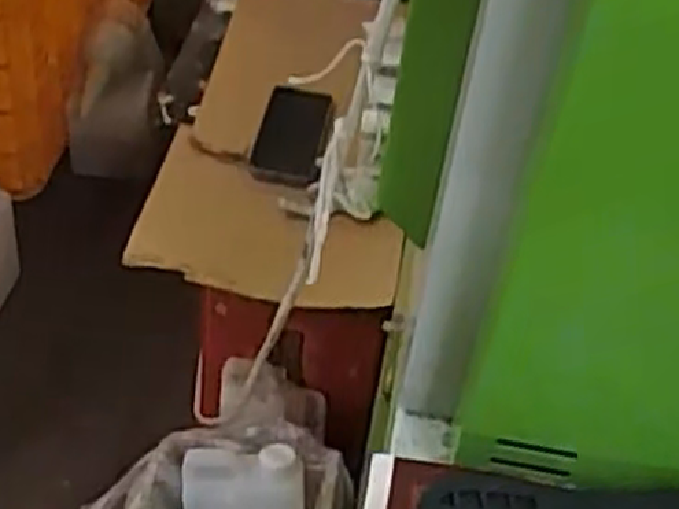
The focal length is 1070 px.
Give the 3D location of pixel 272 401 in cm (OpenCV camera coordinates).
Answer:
(-8.6, 18.8, 135.7)

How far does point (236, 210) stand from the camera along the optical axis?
1.282 m

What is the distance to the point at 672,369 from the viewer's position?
468 millimetres

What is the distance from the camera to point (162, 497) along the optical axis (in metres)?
1.199

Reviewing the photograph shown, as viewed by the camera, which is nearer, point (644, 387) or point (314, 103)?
point (644, 387)

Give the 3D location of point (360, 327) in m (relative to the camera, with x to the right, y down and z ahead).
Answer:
(0.025, 0.091, 1.335)

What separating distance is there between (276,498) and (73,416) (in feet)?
1.944

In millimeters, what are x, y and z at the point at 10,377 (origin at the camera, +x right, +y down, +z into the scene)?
(-528, 198, 1693)

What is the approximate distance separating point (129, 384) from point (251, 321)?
0.425m

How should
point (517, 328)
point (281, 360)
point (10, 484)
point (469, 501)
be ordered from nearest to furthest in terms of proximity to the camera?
point (469, 501) < point (517, 328) < point (281, 360) < point (10, 484)

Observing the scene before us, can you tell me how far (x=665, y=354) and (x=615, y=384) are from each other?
0.096 feet

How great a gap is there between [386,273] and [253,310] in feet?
0.559

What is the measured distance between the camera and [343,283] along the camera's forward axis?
4.212ft

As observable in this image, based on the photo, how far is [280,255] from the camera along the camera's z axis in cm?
126.8

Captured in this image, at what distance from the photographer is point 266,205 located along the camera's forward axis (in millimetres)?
1294

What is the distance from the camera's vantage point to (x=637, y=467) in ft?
1.665

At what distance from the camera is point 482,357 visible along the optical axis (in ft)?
1.686

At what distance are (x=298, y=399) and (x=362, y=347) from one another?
13.4 cm

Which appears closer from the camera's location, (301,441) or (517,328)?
(517,328)

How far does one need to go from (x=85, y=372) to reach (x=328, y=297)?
593 millimetres

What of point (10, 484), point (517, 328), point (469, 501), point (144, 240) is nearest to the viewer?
point (469, 501)

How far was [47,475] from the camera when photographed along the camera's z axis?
156.8 cm
